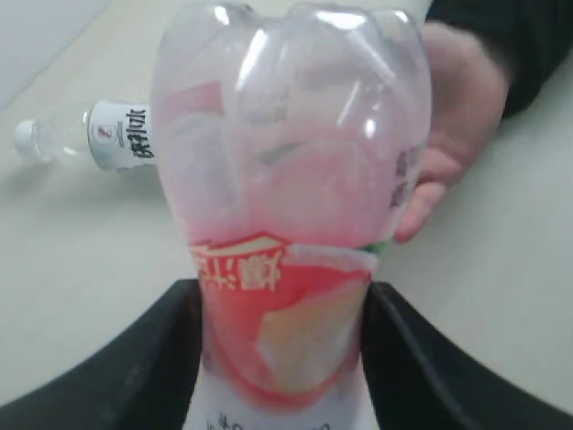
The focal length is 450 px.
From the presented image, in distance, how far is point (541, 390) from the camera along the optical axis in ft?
1.12

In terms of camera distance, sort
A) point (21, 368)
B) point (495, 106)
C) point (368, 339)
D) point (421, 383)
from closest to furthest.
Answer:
point (421, 383), point (368, 339), point (495, 106), point (21, 368)

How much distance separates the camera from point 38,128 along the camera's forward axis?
36.3 cm

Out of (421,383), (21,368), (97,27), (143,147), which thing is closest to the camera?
(421,383)

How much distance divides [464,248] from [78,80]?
0.44 metres

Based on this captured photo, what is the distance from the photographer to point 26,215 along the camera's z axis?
0.45 metres

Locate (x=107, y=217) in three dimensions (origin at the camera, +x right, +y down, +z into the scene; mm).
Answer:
(-172, 2, 436)

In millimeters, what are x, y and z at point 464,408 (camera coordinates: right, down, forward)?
(25, 28, 67)

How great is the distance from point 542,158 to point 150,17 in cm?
44.6

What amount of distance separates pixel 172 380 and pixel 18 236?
0.42 metres

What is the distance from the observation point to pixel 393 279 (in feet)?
1.25

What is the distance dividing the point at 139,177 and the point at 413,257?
27.1 cm

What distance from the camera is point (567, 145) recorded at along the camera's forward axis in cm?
40.4

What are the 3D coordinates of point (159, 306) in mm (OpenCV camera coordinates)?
(-28, 20, 100)

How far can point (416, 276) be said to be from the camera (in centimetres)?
38.1

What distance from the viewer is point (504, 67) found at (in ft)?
0.90

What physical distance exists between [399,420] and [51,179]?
0.46m

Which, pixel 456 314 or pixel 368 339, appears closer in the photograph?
pixel 368 339

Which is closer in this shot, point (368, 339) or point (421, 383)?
point (421, 383)

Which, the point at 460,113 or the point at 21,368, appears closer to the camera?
the point at 460,113

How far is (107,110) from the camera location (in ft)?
1.12

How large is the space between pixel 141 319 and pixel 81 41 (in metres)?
0.53

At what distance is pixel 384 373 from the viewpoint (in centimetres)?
10.1
